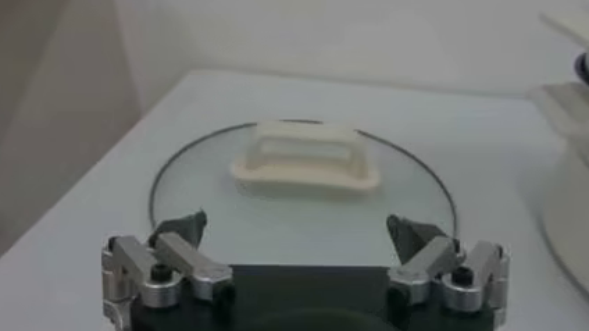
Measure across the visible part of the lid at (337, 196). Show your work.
Physical span ≈ 28.2 cm
Opposite edges: (153, 193), (449, 198)
Apparent span = √((449 - 153)² + (198 - 193)²) = 296 px
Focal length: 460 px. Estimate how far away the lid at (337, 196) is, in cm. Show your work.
Distance from the camera = focal length · physical span / apparent span = 460 · 28.2 / 296 = 43.8 cm
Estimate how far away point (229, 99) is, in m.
0.626
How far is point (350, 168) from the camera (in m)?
0.412
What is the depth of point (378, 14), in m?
0.661
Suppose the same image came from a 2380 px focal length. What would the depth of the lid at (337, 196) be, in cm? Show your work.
Distance from the camera = focal length · physical span / apparent span = 2380 · 28.2 / 296 = 226.7 cm
